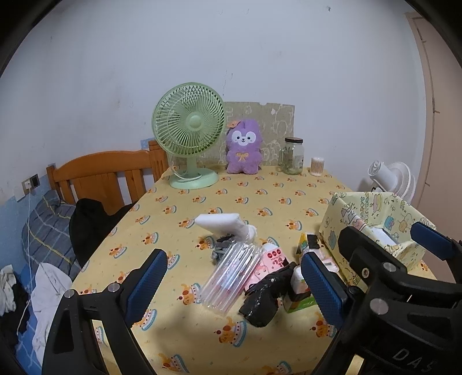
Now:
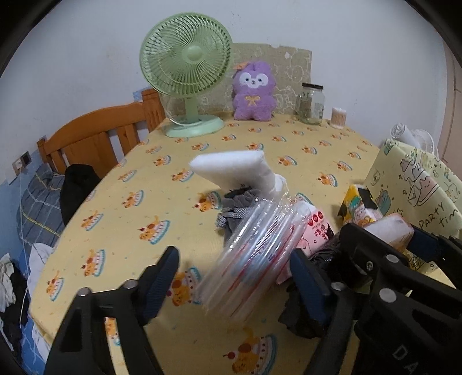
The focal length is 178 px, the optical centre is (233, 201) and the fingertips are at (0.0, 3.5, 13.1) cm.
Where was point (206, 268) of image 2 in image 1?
[204, 283]
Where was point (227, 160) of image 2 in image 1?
[217, 220]
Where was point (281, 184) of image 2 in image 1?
[253, 232]
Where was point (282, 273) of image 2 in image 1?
[249, 285]
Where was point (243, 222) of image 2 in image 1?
[224, 256]
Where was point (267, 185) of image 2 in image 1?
[243, 234]
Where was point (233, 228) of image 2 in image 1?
[221, 259]
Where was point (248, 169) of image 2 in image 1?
[229, 225]
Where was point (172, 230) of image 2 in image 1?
[182, 261]
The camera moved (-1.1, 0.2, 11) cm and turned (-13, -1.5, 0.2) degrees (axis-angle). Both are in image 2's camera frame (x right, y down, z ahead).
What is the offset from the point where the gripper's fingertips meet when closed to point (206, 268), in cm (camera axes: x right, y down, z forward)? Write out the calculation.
Same point in image 1: (204, 283)
Lens distortion: too large to triangulate
Depth by eye ≈ 15.7 cm
Right of the camera ≈ -2.4 cm
Down from the camera ≈ 6.2 cm
Offset = (right, down, depth) − fingertips = (-2.4, 6.2, 15.7) − (0.0, 3.5, 13.1) = (-2.4, 2.7, 2.6) cm
Between the fingers? no
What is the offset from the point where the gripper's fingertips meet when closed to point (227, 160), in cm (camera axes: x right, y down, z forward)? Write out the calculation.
Same point in image 1: (217, 220)
Lens distortion: small
Without the rotation = (217, 220) rotated by (13, 1.5, -0.2) degrees = (222, 179)
Shift in y = 179 − 160 = 19 px
Pixels from centre = 179 − 201 = -22 px
Depth = (focal length × move down − pixels from centre × move ahead) ÷ shift = (178 × 0.2 − (-22) × 11) ÷ 19 = (35.6 − (-242)) ÷ 19 = 277.6 ÷ 19 = 14.6 cm
Right of the camera = (x − centre x) × depth ÷ focal length = (227 − 233) × 14.6 ÷ 178 = -0.5 cm
Down from the camera = (y − centre y) × depth ÷ focal length = (160 − 201) × 14.6 ÷ 178 = -3.4 cm
Offset = (right, down, depth) − fingertips = (-0.5, -3.4, 14.6) − (0.0, 3.5, 13.1) = (-0.5, -6.9, 1.5) cm
Between the fingers? no
